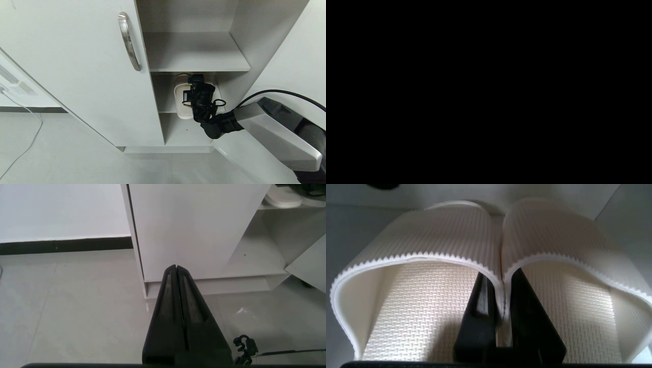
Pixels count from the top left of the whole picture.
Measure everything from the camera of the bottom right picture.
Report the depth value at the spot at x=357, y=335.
10.1cm

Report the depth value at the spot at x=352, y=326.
9.8cm

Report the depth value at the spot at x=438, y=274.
12.5cm

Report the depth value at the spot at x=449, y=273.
12.6cm

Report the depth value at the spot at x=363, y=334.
10.5cm

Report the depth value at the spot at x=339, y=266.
16.3cm

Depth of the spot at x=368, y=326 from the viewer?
11.0cm

